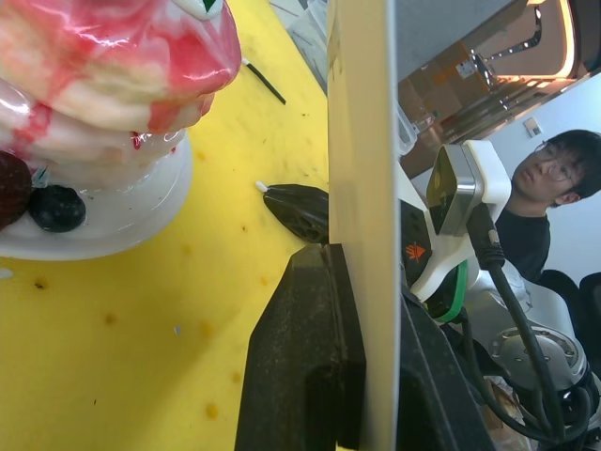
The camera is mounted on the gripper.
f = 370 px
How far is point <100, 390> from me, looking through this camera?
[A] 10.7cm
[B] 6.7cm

A

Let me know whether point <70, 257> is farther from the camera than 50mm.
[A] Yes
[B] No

A

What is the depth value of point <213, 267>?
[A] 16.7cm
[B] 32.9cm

A

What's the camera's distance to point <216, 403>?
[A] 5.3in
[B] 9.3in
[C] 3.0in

A

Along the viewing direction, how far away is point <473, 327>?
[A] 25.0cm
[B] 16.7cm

A

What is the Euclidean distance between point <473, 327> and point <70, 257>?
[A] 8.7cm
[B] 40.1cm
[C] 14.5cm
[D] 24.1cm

D

